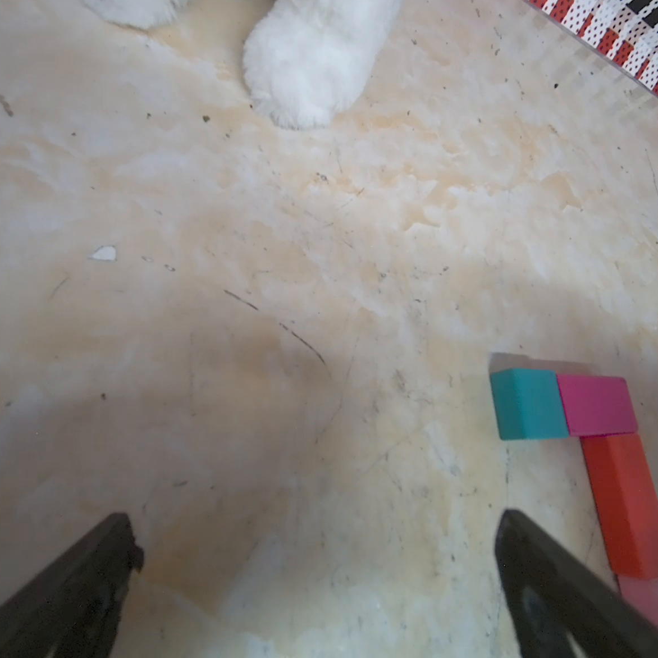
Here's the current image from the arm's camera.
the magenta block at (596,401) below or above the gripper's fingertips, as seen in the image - above
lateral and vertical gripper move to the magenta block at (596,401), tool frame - right 14.6cm and down 3.6cm
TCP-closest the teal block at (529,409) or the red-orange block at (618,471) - the teal block
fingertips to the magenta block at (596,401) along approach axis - 9.3cm
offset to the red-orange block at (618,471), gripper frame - right 15.1cm, down 6.0cm and forward 7.2cm
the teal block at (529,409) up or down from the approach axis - down
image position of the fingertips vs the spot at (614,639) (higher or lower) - higher
